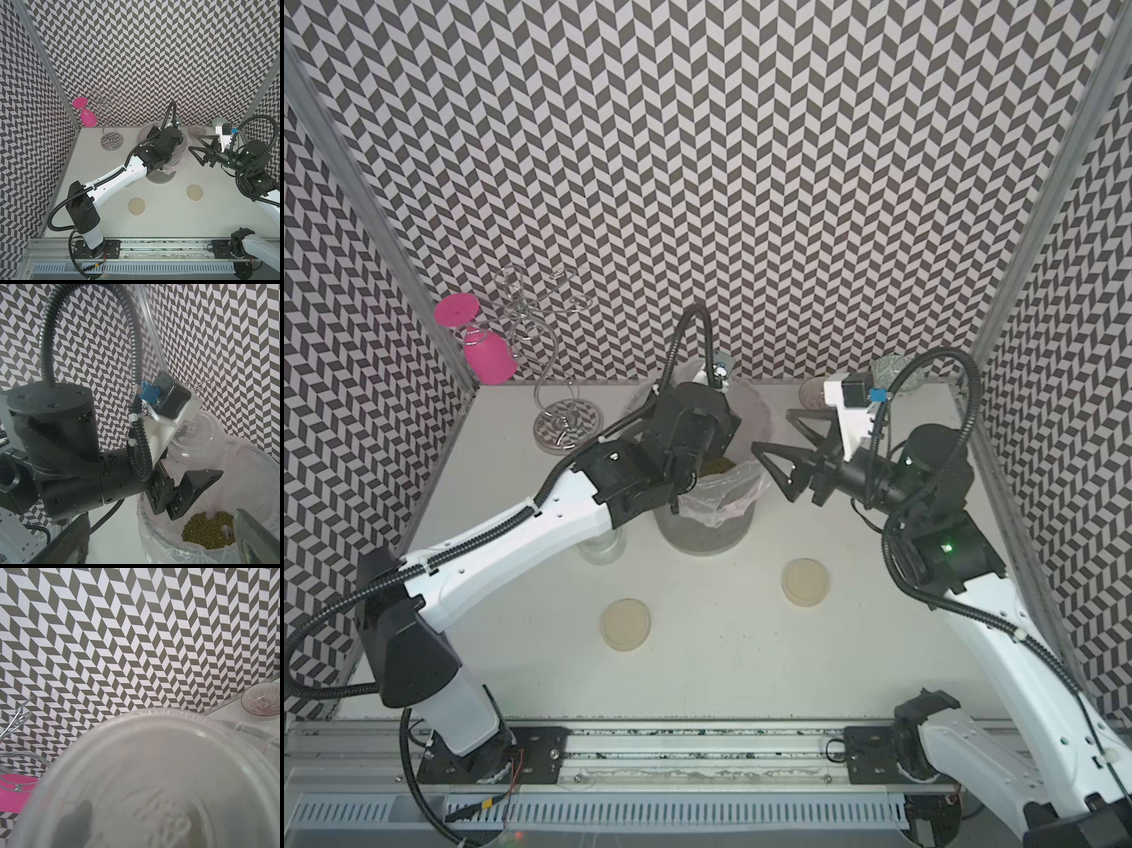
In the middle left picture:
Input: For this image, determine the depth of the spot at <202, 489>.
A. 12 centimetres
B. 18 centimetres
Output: B
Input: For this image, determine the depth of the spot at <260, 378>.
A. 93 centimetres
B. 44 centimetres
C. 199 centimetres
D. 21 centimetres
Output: B
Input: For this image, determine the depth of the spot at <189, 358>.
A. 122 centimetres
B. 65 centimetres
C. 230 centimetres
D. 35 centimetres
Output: B
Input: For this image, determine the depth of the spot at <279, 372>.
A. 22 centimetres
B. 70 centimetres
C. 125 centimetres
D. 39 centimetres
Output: D
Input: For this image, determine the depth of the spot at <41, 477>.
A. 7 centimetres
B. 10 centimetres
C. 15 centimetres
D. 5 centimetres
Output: C
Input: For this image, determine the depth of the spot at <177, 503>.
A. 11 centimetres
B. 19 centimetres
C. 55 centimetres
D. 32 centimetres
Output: B
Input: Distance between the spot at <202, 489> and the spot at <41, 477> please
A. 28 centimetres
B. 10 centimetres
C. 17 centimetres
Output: C
